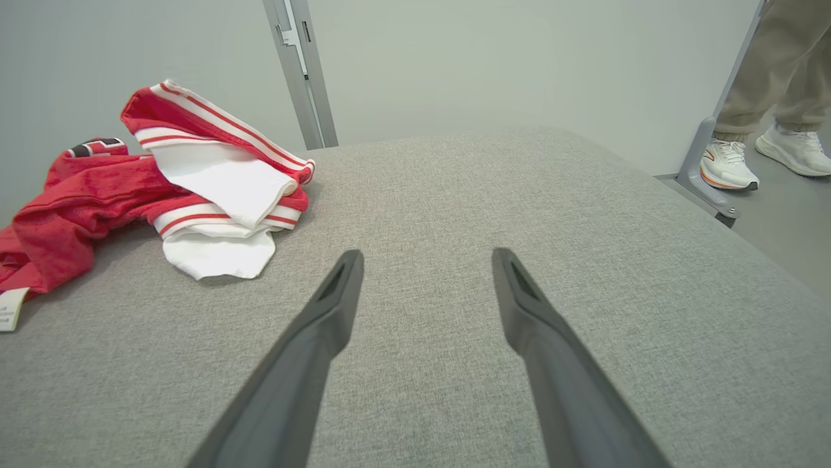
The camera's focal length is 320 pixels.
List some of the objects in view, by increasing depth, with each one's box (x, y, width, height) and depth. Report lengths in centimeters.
- red and white jersey: [0, 138, 308, 160]; 23.9 cm
- red and white jersey: [121, 81, 194, 148]; 25.1 cm
- white sneaker: [700, 138, 59, 53]; 98.6 cm

